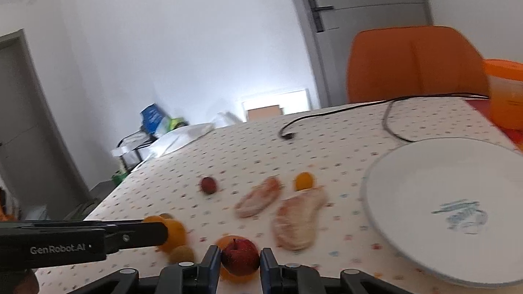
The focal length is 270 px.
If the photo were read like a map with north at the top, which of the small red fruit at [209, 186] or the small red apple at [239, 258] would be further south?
the small red apple
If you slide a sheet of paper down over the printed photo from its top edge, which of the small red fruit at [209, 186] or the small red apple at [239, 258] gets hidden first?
the small red fruit
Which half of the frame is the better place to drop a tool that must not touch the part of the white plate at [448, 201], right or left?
left
